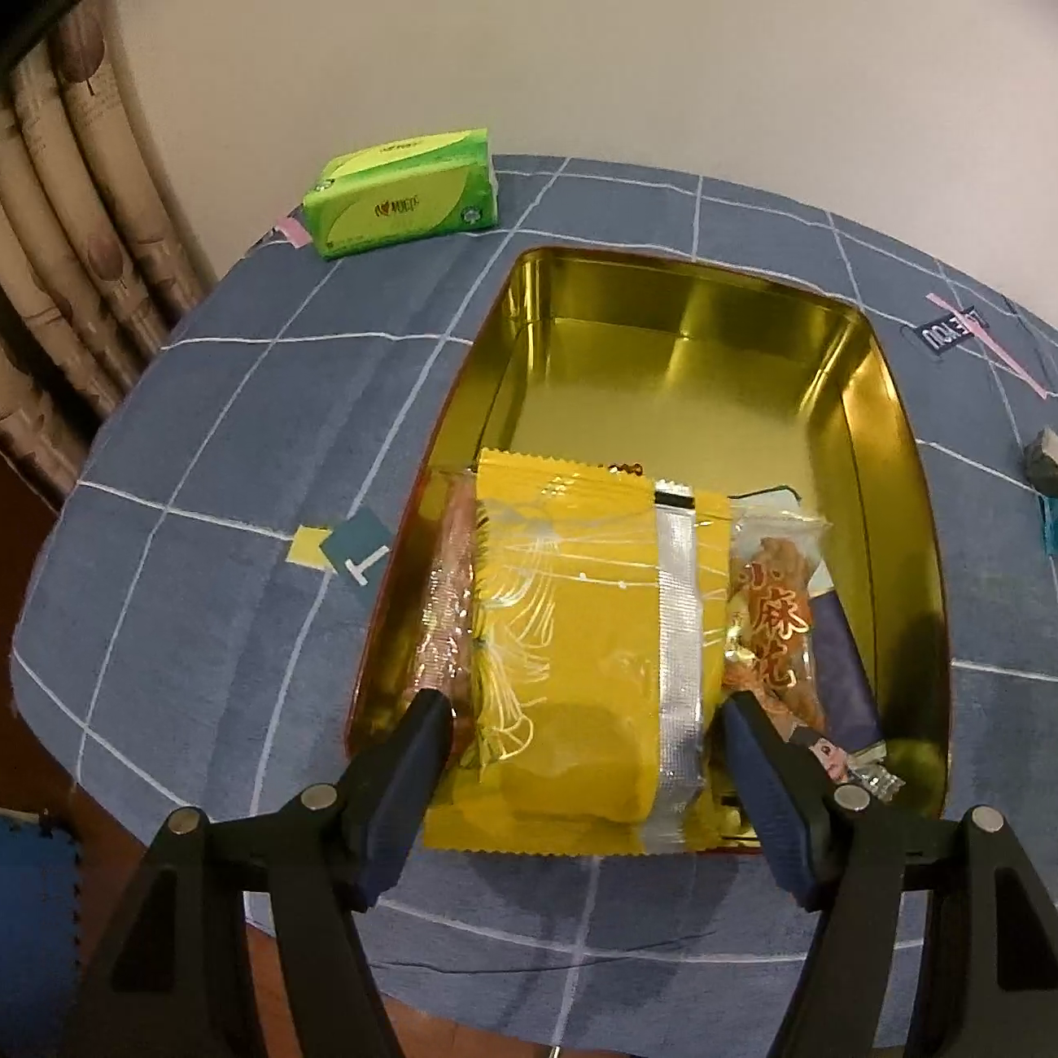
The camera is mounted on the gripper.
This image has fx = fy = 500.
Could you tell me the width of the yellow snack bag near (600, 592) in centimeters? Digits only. 5.7
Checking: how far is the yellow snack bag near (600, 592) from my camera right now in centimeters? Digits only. 11.4
